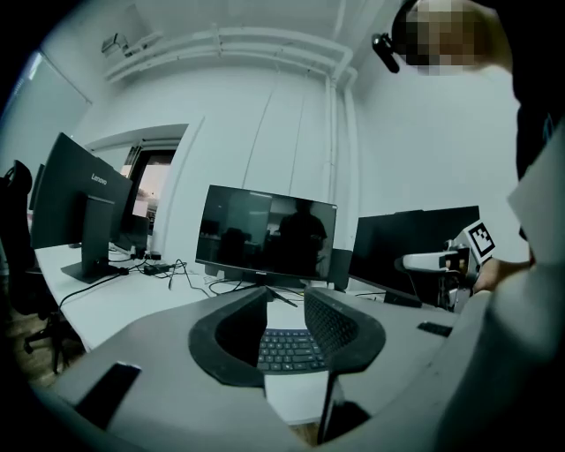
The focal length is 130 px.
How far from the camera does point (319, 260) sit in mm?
585

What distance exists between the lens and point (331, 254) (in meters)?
0.595

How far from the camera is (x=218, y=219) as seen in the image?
0.559 meters

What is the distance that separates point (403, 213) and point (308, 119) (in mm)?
1015

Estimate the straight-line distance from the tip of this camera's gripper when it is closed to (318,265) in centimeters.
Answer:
51.3

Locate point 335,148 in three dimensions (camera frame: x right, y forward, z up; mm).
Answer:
(365, 856, 550)

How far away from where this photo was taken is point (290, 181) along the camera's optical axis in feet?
2.832

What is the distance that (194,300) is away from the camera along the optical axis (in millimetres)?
393

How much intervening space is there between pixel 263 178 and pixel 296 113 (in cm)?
68.8

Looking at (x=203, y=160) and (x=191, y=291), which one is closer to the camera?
(x=191, y=291)

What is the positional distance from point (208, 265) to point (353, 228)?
83.3 centimetres

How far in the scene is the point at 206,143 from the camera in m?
0.801

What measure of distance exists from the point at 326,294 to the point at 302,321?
0.420 metres

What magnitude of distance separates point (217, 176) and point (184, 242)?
0.475 meters

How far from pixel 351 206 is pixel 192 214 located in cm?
103.4

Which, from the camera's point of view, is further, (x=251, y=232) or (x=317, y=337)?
(x=251, y=232)

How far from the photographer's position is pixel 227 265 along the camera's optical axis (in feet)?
1.788

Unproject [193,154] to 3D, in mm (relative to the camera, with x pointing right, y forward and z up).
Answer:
(-649, 781, 506)

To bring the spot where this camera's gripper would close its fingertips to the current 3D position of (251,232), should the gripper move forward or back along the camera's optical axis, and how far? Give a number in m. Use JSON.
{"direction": "forward", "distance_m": 0.458}

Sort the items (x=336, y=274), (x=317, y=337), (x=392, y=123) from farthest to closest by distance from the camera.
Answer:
(x=392, y=123) → (x=336, y=274) → (x=317, y=337)

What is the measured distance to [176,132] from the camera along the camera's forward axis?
2.765 feet

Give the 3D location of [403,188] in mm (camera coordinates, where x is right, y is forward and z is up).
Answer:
(793, 704, 242)

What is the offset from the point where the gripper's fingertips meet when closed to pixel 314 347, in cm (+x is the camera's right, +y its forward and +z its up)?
(6.4, 13.9, -24.2)

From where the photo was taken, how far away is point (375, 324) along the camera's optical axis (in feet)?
0.144

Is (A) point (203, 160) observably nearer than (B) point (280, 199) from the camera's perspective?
No

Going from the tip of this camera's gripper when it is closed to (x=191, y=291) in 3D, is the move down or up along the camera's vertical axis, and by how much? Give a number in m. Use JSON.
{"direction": "down", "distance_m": 0.218}

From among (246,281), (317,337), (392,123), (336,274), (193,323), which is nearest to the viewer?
(193,323)
